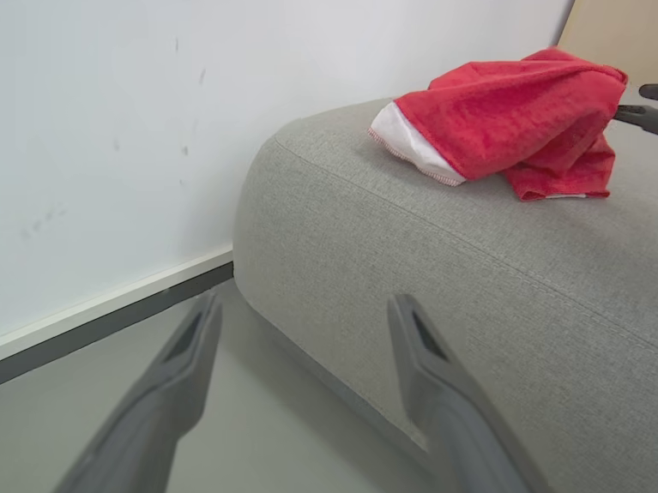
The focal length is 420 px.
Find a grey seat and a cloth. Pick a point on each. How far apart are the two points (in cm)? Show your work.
Grey seat: at (607, 302), depth ≈ 30.7 cm
Cloth: at (509, 117), depth ≈ 35.4 cm
Difference across the image ≈ 16.6 cm
Depth difference = 35.4 - 30.7 = 4.7 cm
Total distance = sqrt(difference across the image^2 + depth difference^2) = sqrt(16.6^2 + 4.7^2) = 17.3 cm
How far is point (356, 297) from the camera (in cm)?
41.7
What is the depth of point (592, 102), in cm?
32.3
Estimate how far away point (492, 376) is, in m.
0.35
